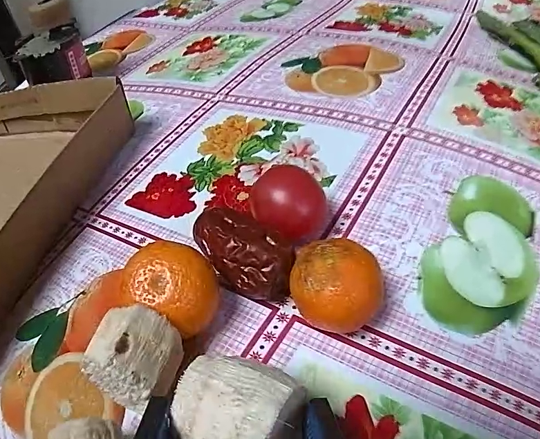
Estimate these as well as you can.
Q1. Quick one: depth of the surface at (12, 362) in centimetres?
A1. 15.4 cm, roughly.

Q2. Quick one: depth of the surface at (79, 380) in centimetres?
A2. 14.5 cm, roughly.

Q3. Quick one: depth of the surface at (514, 309) in centimetres?
A3. 14.2 cm, roughly.

